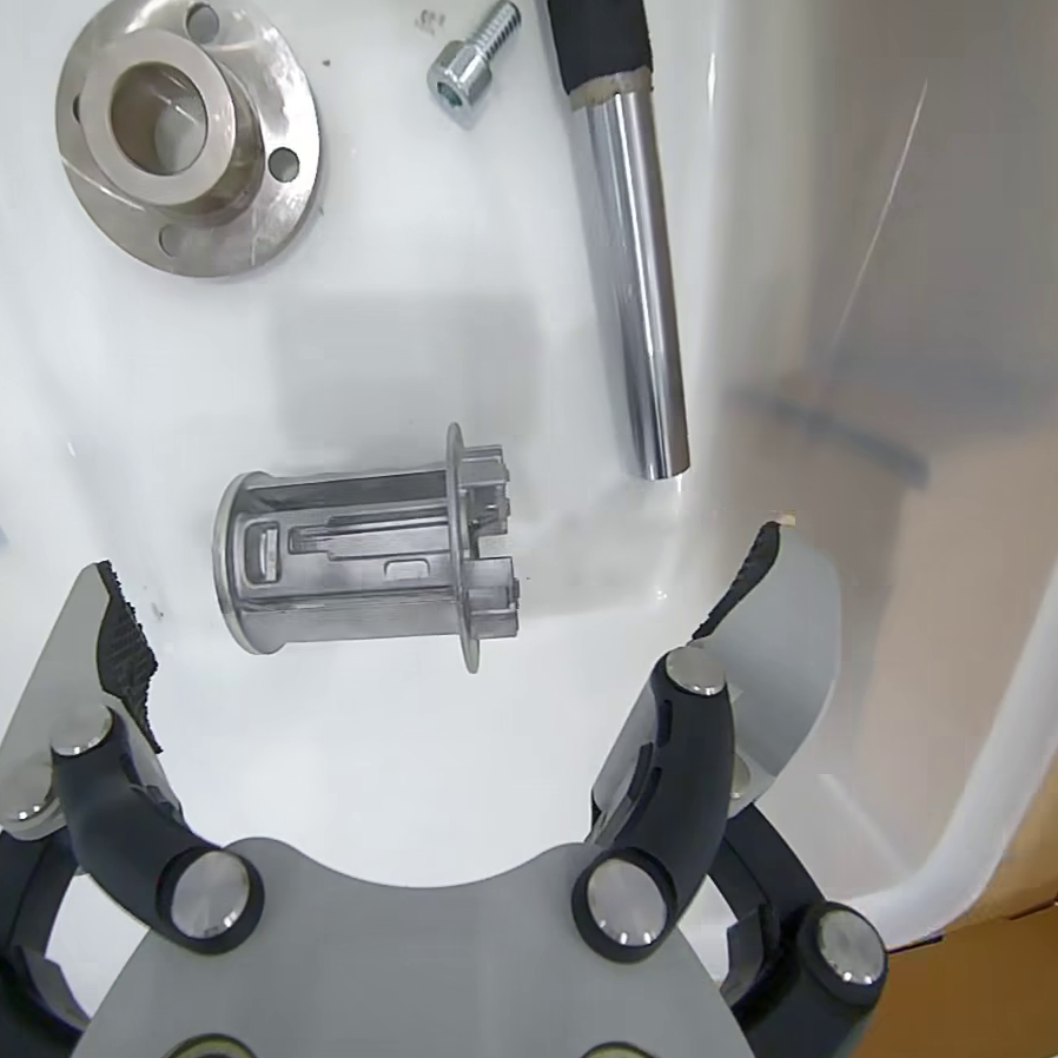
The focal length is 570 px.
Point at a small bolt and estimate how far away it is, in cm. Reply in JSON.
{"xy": [469, 65], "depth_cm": 12.9}
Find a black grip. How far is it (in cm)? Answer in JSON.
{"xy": [629, 262], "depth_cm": 14.5}
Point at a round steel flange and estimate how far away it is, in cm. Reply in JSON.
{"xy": [184, 158], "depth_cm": 13.4}
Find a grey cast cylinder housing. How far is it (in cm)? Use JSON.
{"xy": [365, 573], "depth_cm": 12.0}
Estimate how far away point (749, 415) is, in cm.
16.9
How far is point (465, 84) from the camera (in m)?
0.130
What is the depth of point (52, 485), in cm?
16.3
